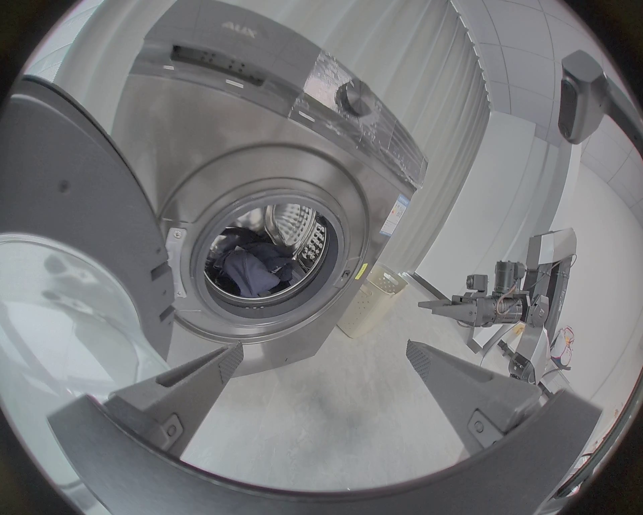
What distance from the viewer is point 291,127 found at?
19.4 centimetres

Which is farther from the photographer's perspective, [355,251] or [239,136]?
[355,251]

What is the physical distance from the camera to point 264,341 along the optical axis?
43.4 cm

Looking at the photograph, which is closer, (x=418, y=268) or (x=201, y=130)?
(x=201, y=130)

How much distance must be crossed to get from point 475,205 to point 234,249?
2.642m

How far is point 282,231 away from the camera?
0.619 m

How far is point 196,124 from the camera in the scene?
0.139 m

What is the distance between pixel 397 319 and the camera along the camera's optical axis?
1253 mm

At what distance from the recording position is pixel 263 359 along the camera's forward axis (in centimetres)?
48.9

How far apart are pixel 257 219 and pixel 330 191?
32.2 centimetres

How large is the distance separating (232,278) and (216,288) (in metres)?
0.081

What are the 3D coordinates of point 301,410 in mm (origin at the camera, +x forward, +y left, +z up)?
(475, 67, -530)

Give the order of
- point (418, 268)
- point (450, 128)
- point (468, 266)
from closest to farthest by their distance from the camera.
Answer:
point (450, 128)
point (468, 266)
point (418, 268)

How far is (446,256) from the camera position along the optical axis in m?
2.045

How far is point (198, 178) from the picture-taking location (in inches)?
7.08

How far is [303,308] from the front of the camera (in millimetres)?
450

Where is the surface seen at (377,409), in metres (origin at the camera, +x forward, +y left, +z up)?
(0.556, -0.238, -0.636)

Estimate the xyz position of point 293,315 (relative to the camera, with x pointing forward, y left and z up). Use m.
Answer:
(0.447, 0.072, -0.157)

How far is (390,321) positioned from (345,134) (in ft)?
4.142

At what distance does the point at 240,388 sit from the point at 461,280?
259.2 centimetres

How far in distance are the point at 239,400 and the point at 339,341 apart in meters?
0.551

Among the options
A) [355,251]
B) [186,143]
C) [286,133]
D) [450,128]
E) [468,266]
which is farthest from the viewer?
[468,266]

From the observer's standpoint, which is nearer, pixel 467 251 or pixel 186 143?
pixel 186 143
